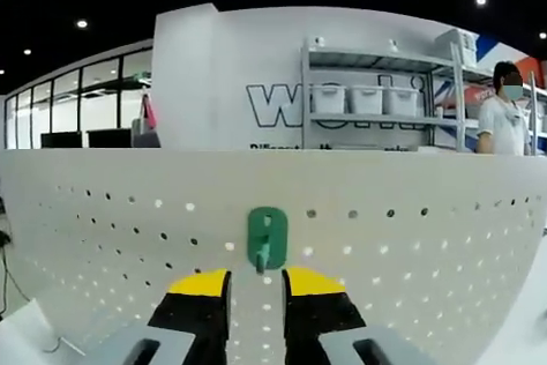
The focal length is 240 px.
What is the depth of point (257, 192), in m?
0.147
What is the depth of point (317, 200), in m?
0.141
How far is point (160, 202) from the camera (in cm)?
16.2
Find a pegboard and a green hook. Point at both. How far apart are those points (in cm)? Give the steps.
Pegboard: at (437, 229), depth ≈ 12.9 cm
Green hook: at (267, 238), depth ≈ 14.8 cm
Difference across the image ≈ 11.8 cm
Depth difference = 14.8 − 12.9 = 1.9 cm
Straight-line distance = √(difference across the image² + depth difference²) = √(11.8² + 1.9²) = 12.0 cm
